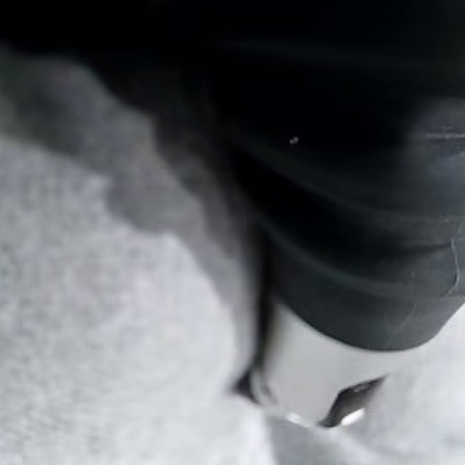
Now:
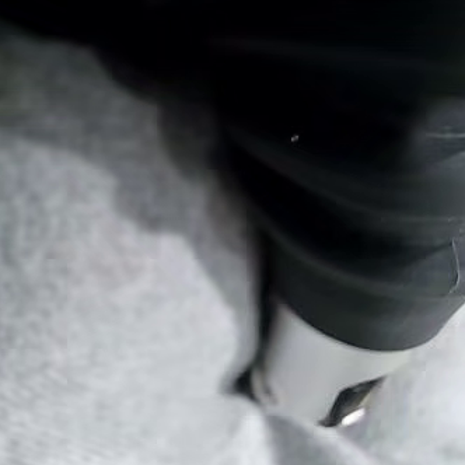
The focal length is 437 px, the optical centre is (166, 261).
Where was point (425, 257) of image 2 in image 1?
moved
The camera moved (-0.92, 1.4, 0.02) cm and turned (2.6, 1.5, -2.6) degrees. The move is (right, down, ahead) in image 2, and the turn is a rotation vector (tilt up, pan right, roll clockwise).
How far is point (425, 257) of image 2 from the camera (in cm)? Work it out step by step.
Same point in image 1: it moved, so can't triangulate
Depth by eye ≈ 6.9 cm
